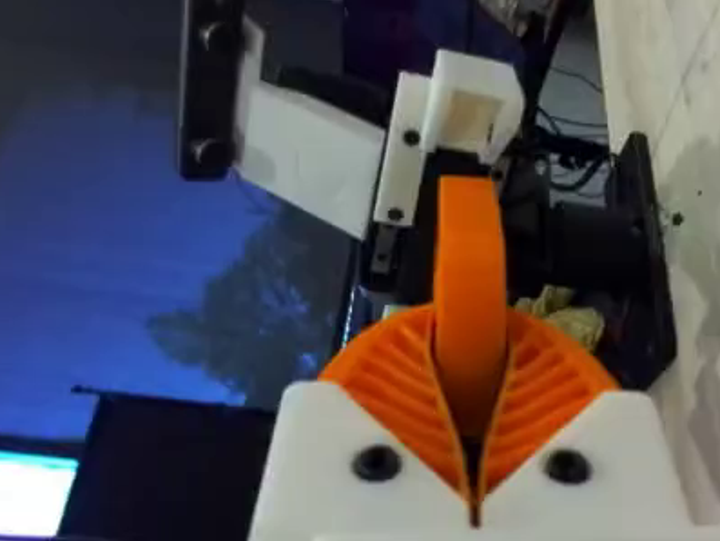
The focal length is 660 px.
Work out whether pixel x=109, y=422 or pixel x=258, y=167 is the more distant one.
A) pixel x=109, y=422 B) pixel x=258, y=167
A)
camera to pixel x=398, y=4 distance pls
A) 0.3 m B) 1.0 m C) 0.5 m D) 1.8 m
D)
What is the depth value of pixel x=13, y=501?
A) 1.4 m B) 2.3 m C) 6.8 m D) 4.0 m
B)
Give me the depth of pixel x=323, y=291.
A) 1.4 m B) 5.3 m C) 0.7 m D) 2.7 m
D)
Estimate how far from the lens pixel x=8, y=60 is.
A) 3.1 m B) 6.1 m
A)
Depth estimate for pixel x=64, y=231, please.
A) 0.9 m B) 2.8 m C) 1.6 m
B)
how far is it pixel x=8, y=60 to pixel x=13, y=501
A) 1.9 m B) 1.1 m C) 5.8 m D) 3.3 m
A)
